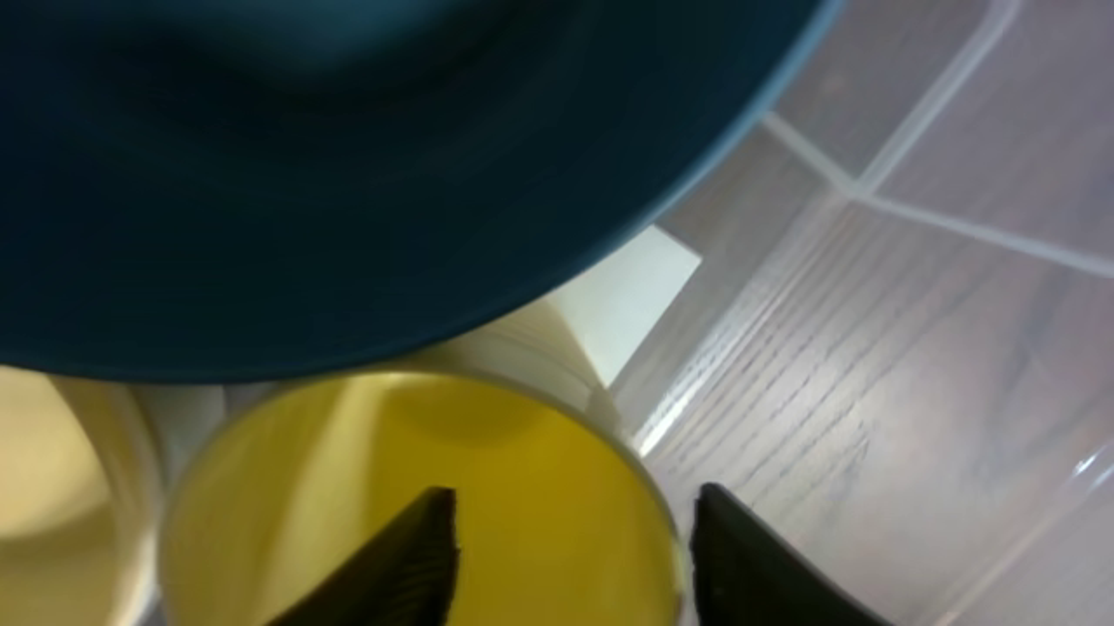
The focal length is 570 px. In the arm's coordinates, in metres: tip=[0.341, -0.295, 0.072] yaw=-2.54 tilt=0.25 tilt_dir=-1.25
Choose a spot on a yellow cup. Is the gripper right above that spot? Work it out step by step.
Yellow cup: at (107, 592)
Spot straight below the gripper: (539, 367)
Gap right in the image ≈ -0.117 m
Gap up in the image ≈ -0.054 m
Image right, in the arm's axes = (cos(yaw), sin(yaw)) = (cos(-2.54), sin(-2.54)) = (-0.824, -0.566)
Image up, in the arm's axes = (-sin(yaw), cos(yaw)) = (0.566, -0.824)
Move = gap right * image right + gap up * image up = -0.117 * (-0.824, -0.566) + (-0.054) * (0.566, -0.824) = (0.066, 0.111) m
New position = tip + move = (0.341, -0.295) + (0.066, 0.111) = (0.407, -0.184) m
Length of the move = sqrt(0.066^2 + 0.111^2) = 0.129 m
Lined up (within 0.02 m)? 0.129 >= 0.02, so no
